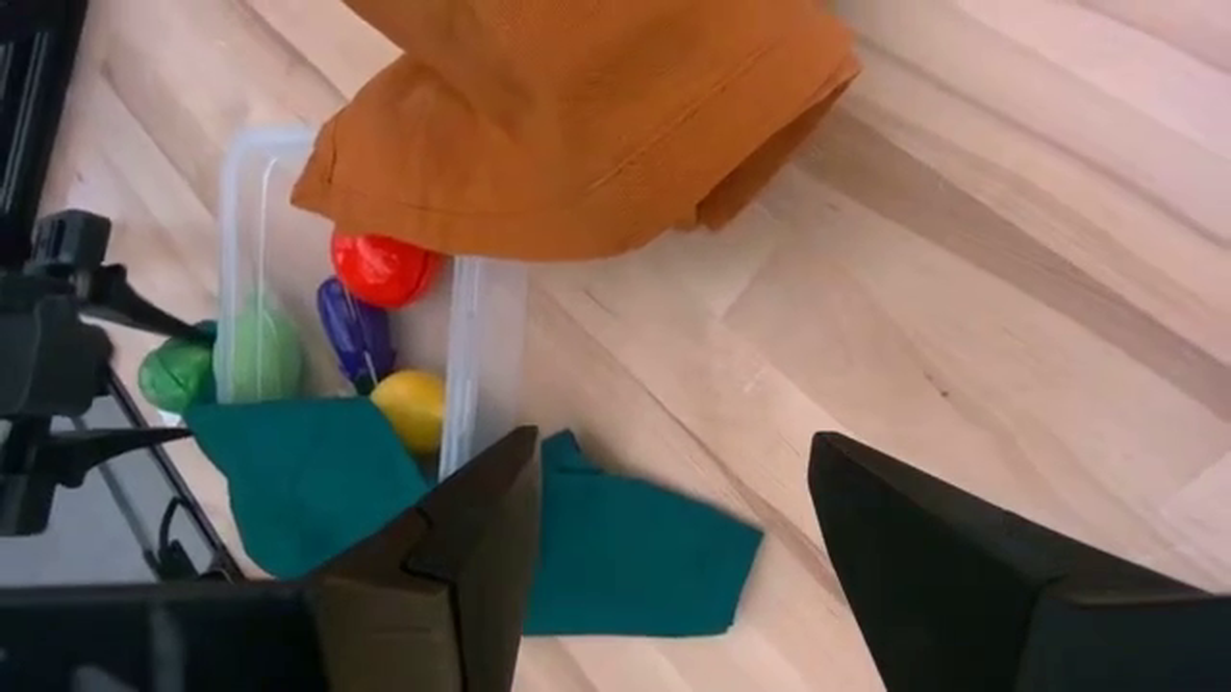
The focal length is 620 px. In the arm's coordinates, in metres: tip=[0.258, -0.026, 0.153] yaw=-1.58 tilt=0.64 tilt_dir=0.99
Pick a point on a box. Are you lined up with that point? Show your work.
Box: at (458, 329)
Spot straight below the gripper: (859, 390)
Gap right in the image ≈ -0.139 m
Gap up in the image ≈ 0.025 m
Image right, in the arm's axes = (cos(yaw), sin(yaw)) = (cos(-1.58), sin(-1.58)) = (-0.009, -1.000)
Image up, in the arm's axes = (-sin(yaw), cos(yaw)) = (1.000, -0.009)
Move = gap right × image right + gap up × image up = -0.139 × (-0.009, -1.000) + 0.025 × (1.000, -0.009) = (0.026, 0.139) m
Goal = tip + move = (0.258, -0.026) + (0.026, 0.139) = (0.284, 0.113) m
Length of the move = √(0.026² + 0.139²) = 0.141 m
Lined up (within 0.02 m)? 0.141 ≥ 0.02, so no
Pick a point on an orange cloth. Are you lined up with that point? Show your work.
Orange cloth: at (570, 125)
Spot straight below the gripper: (859, 390)
Gap right in the image ≈ -0.014 m
Gap up in the image ≈ 0.057 m
Image right, in the arm's axes = (cos(yaw), sin(yaw)) = (cos(-1.58), sin(-1.58)) = (-0.009, -1.000)
Image up, in the arm's axes = (-sin(yaw), cos(yaw)) = (1.000, -0.009)
Move = gap right × image right + gap up × image up = -0.014 × (-0.009, -1.000) + 0.057 × (1.000, -0.009) = (0.057, 0.013) m
Goal = tip + move = (0.258, -0.026) + (0.057, 0.013) = (0.315, -0.013) m
Length of the move = √(0.057² + 0.013²) = 0.058 m
Lined up (within 0.02 m)? 0.058 ≥ 0.02, so no
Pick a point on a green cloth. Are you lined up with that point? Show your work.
Green cloth: at (647, 556)
Spot straight below the gripper: (859, 390)
Gap right in the image ≈ -0.090 m
Gap up in the image ≈ -0.080 m
Image right, in the arm's axes = (cos(yaw), sin(yaw)) = (cos(-1.58), sin(-1.58)) = (-0.009, -1.000)
Image up, in the arm's axes = (-sin(yaw), cos(yaw)) = (1.000, -0.009)
Move = gap right × image right + gap up × image up = -0.090 × (-0.009, -1.000) + (-0.080) × (1.000, -0.009) = (-0.079, 0.091) m
Goal = tip + move = (0.258, -0.026) + (-0.079, 0.091) = (0.179, 0.065) m
Length of the move = √((-0.079)² + 0.091²) = 0.121 m
Lined up (within 0.02 m)? 0.121 ≥ 0.02, so no
